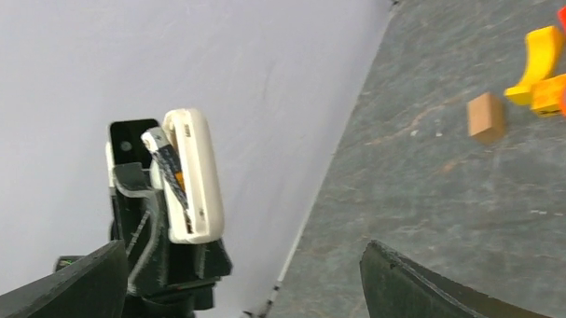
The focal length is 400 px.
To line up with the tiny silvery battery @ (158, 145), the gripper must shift left.
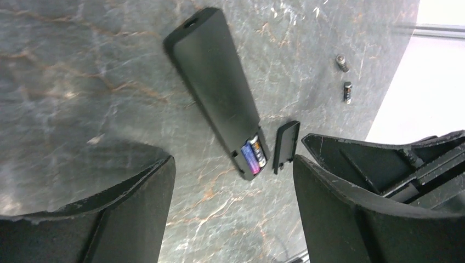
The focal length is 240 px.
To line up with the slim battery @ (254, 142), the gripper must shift right.
